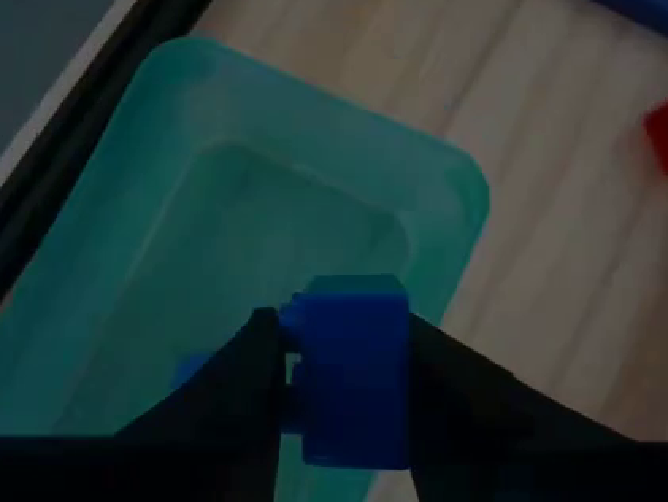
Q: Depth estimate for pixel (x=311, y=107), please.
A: 183 millimetres
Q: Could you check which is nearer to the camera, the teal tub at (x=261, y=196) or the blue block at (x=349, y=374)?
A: the blue block
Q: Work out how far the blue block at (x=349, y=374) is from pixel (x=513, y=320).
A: 156 millimetres
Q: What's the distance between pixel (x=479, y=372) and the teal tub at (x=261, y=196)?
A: 164 millimetres
